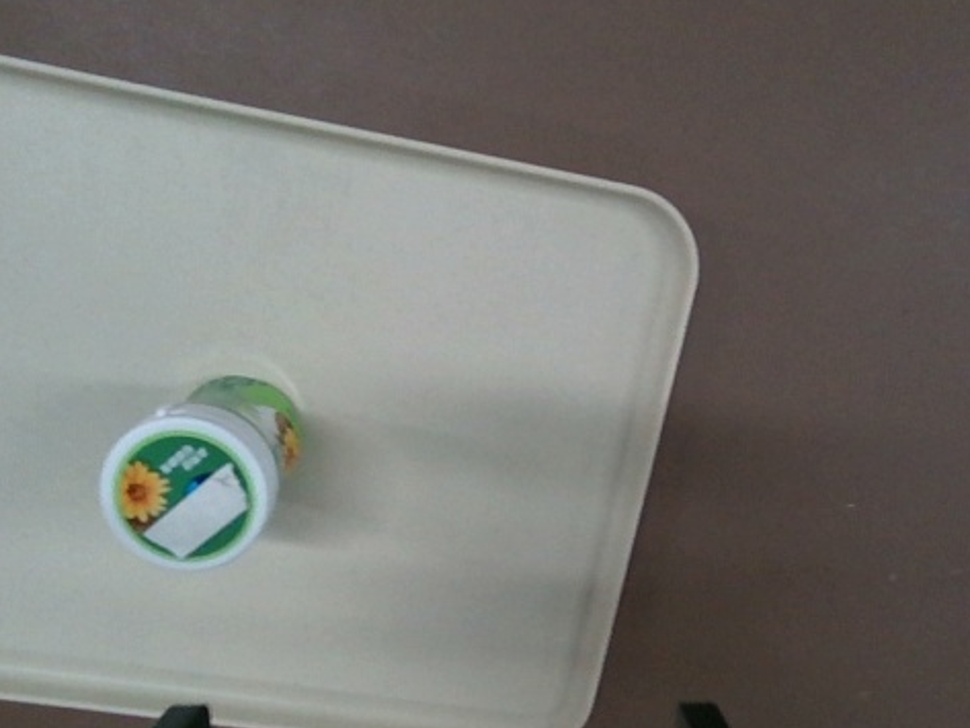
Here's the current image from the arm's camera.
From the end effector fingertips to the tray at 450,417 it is 0.201 m.
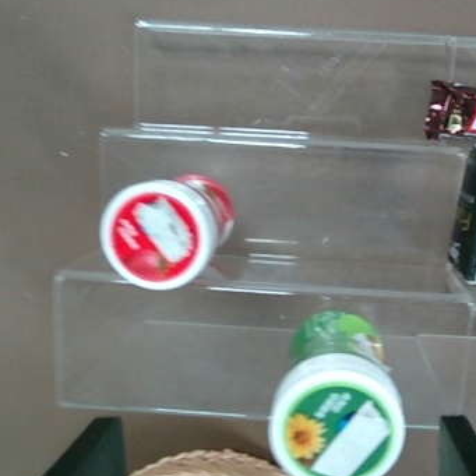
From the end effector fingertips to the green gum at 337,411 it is 0.066 m.
